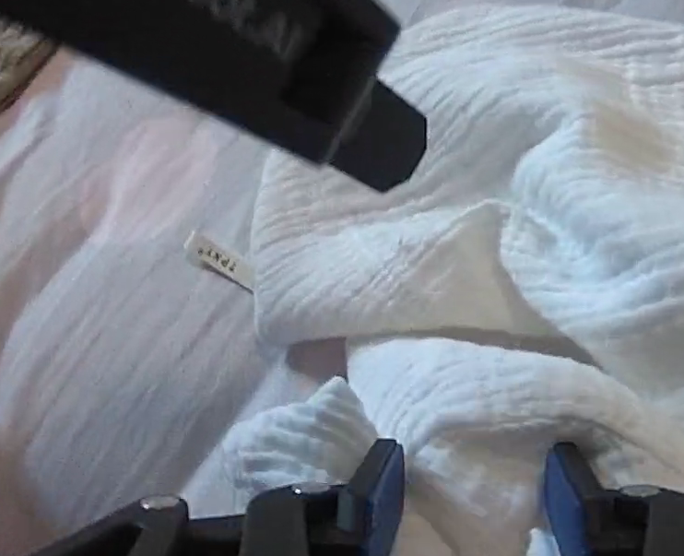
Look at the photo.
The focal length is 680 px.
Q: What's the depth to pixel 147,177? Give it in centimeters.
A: Around 27.7 centimeters
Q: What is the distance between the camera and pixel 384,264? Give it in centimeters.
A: Around 17.4 centimeters
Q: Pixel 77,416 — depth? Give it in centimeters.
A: Around 21.6 centimeters
